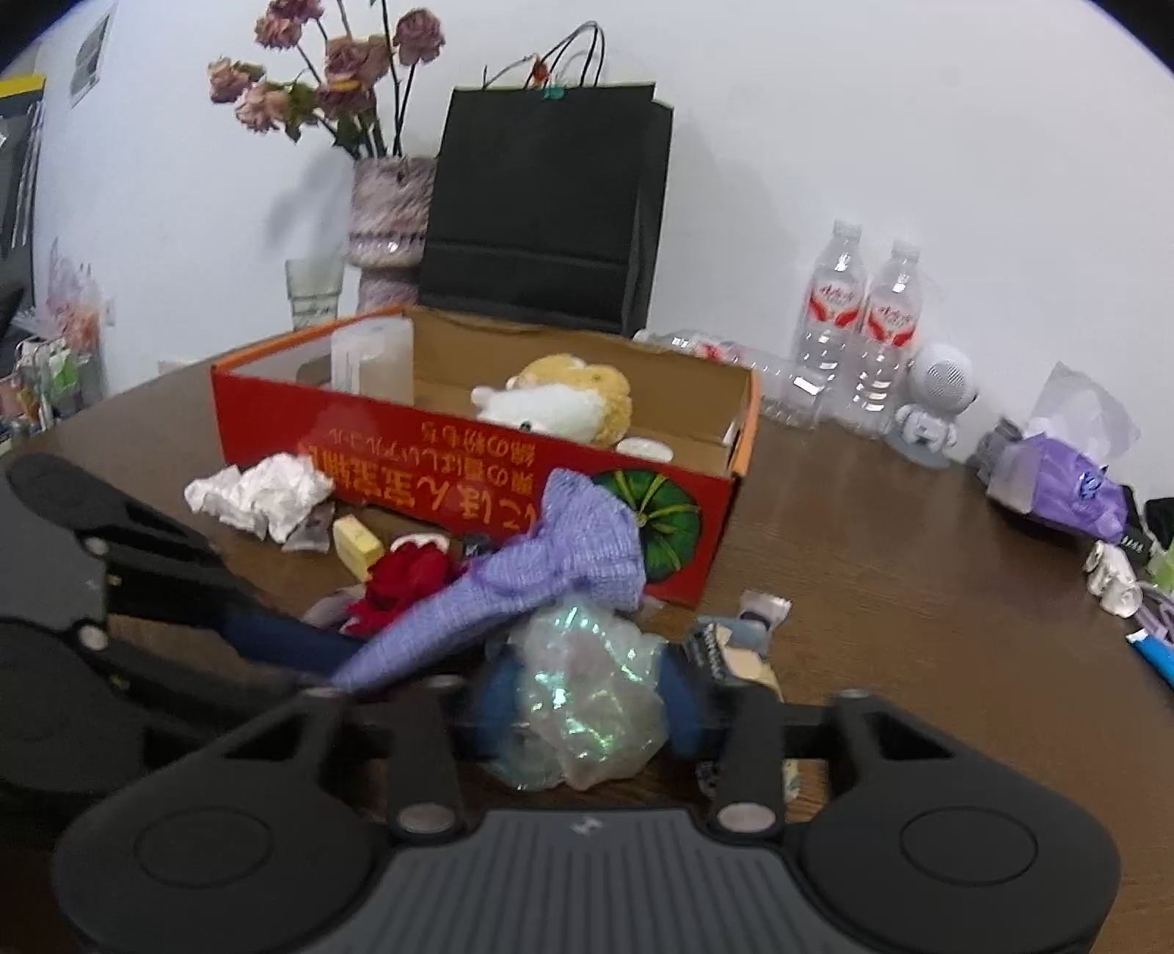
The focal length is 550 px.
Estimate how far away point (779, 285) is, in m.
0.562
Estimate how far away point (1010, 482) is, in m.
0.417
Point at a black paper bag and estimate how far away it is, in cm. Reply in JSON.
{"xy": [548, 200], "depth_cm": 50.1}
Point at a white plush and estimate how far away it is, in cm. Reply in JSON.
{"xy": [548, 409], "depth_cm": 34.3}
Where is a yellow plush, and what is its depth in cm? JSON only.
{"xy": [556, 369], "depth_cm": 39.9}
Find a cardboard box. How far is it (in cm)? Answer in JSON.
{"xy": [430, 461], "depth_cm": 26.1}
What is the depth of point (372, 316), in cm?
42.5
